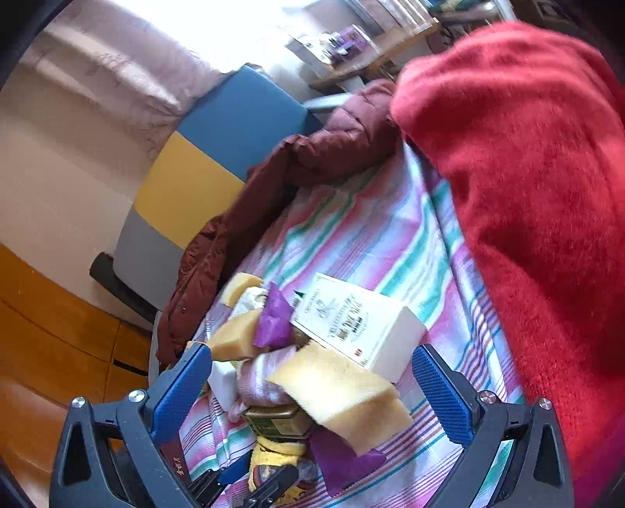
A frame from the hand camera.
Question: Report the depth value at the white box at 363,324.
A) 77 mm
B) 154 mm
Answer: B) 154 mm

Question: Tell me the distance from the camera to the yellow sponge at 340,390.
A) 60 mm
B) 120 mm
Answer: B) 120 mm

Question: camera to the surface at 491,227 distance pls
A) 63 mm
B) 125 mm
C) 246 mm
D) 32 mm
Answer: B) 125 mm

